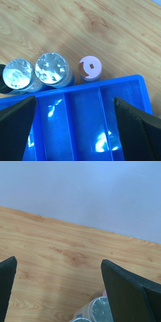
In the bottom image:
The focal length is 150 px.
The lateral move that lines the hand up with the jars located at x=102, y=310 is 7.7 centimeters to the right.
